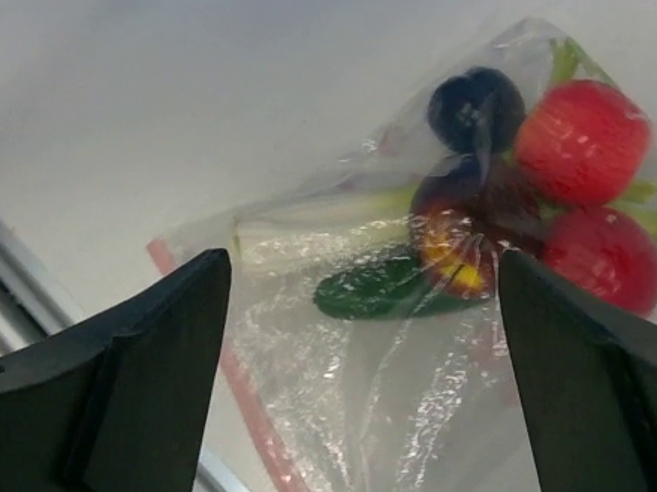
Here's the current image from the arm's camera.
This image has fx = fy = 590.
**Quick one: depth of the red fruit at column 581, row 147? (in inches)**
The depth is 13.1 in.

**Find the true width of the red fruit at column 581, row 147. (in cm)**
Probably around 7.0 cm.

